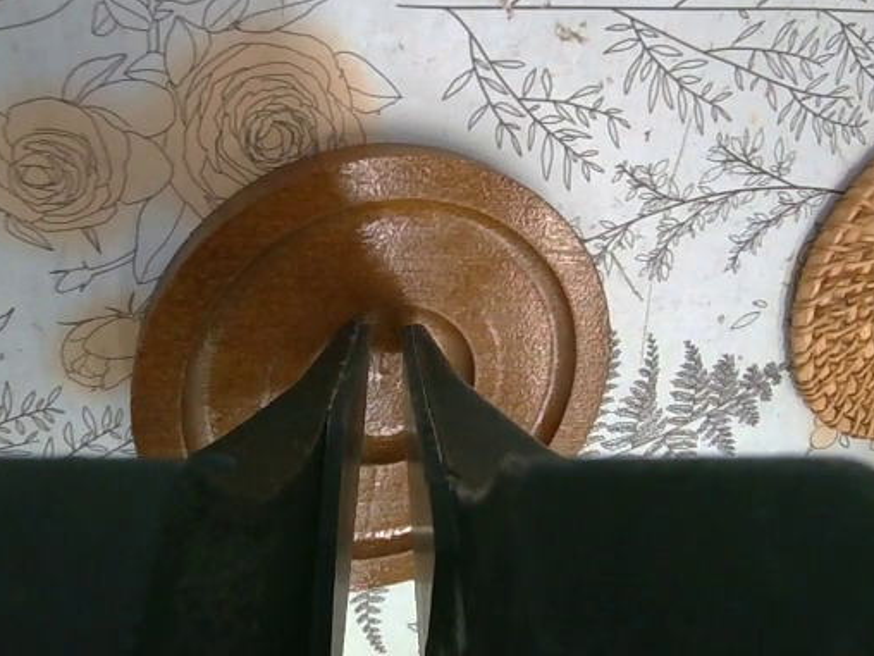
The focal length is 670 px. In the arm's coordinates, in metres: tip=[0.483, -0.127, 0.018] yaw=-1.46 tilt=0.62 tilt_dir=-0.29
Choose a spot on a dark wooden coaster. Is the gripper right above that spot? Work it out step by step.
Dark wooden coaster: pixel (362, 235)
Spot straight below the gripper: (381, 335)
Error right in the picture ≈ -0.004 m
Error up in the picture ≈ 0.024 m
Picture right, in the arm's axes = (cos(yaw), sin(yaw)) = (cos(-1.46), sin(-1.46)) = (0.111, -0.994)
Picture up, in the arm's axes = (-sin(yaw), cos(yaw)) = (0.994, 0.111)
Move = error right × picture right + error up × picture up = -0.004 × (0.111, -0.994) + 0.024 × (0.994, 0.111) = (0.023, 0.007) m
Target = tip + move = (0.483, -0.127) + (0.023, 0.007) = (0.506, -0.120) m
Distance to move = √(0.023² + 0.007²) = 0.024 m
Lined up (within 0.02 m)? 0.024 ≥ 0.02, so no
